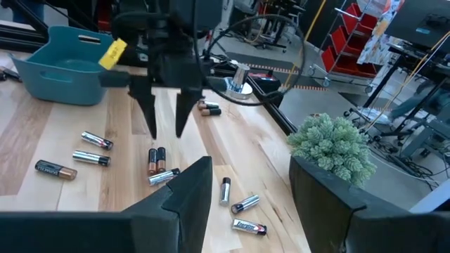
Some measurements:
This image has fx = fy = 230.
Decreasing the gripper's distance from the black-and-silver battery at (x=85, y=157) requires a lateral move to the left.
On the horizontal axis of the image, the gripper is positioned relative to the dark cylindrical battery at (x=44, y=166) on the right.
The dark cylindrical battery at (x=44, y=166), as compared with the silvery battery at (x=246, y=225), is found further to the left in the image.
